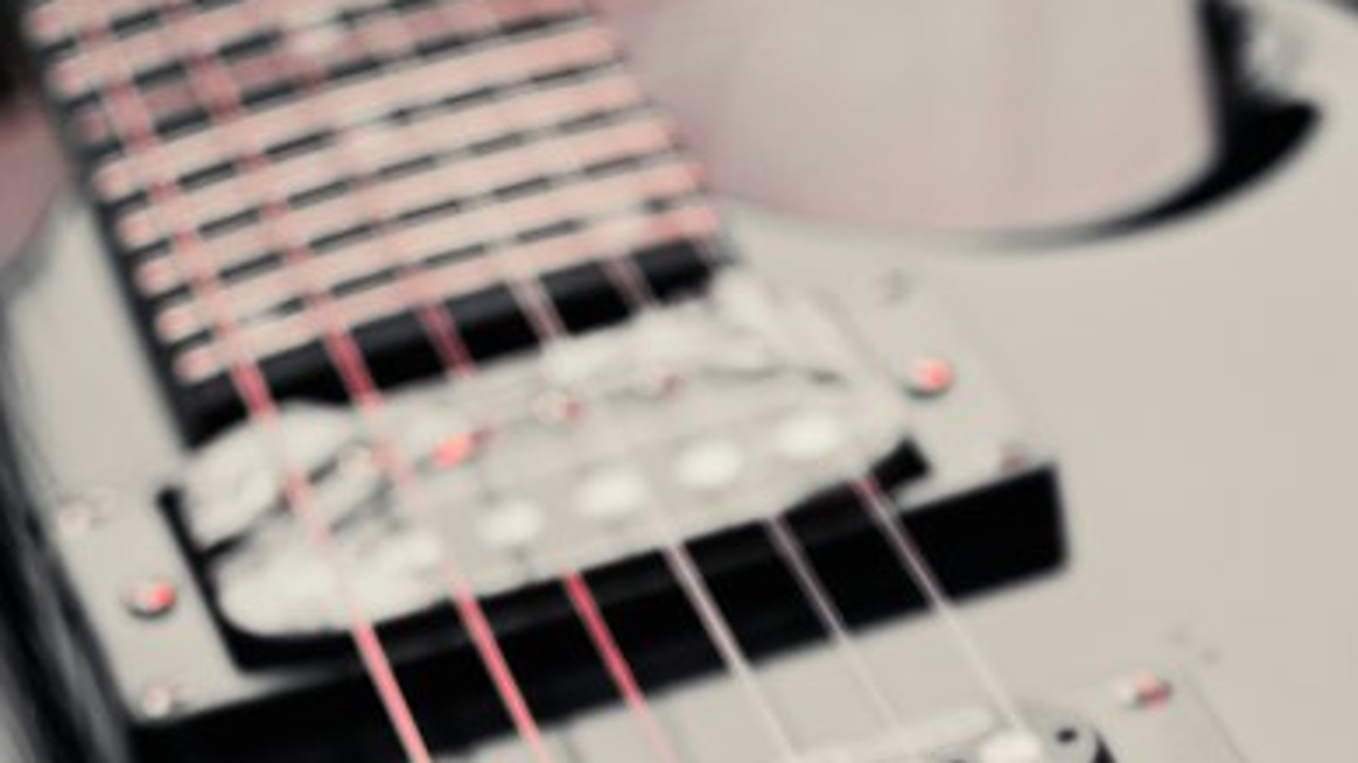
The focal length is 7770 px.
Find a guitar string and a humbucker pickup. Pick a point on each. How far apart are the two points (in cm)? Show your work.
Guitar string: pixel (309, 253), depth ≈ 78.9 cm
Humbucker pickup: pixel (554, 523), depth ≈ 74.2 cm
Offset across the image ≈ 4.3 cm
Depth offset = 78.9 − 74.2 = 4.7 cm
Total distance = √(offset across the image² + depth offset²) = √(4.3² + 4.7²) = 6.4 cm
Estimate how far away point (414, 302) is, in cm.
77.5
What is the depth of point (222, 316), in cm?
77.9
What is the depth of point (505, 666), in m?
0.730
